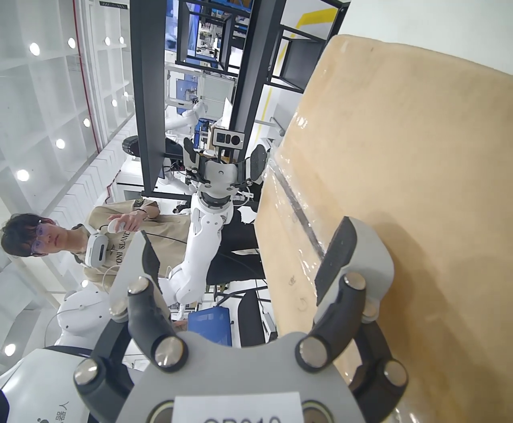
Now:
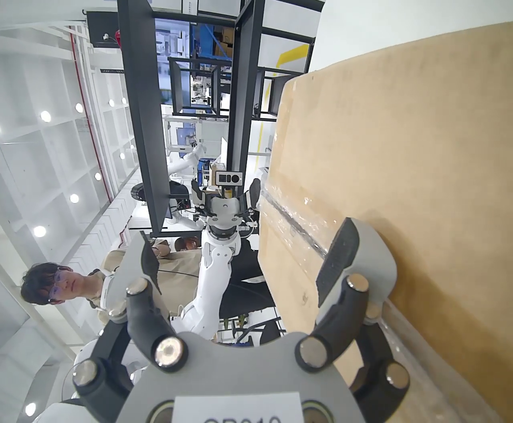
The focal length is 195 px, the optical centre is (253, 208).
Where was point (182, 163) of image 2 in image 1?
[180, 120]
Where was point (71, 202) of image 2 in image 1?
[56, 147]
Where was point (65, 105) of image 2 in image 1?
[57, 39]
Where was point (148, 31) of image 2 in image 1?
out of view
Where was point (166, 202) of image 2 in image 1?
[160, 161]
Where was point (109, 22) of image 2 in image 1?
out of view
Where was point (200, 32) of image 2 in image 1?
out of view
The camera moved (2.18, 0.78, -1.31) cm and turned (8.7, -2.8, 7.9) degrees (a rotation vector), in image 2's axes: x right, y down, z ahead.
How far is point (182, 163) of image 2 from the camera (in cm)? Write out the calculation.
In image 1: (180, 120)
Lens distortion: small
Corrected for the turn = (180, 120) rotated by (-8.7, 2.8, -7.9) degrees = (185, 164)
Parallax in x = 185 - 182 = 3 px, too small to triangulate
Depth: about 153.3 cm
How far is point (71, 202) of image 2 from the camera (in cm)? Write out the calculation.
In image 1: (56, 147)
Lens distortion: too large to triangulate
Depth: about 401.3 cm
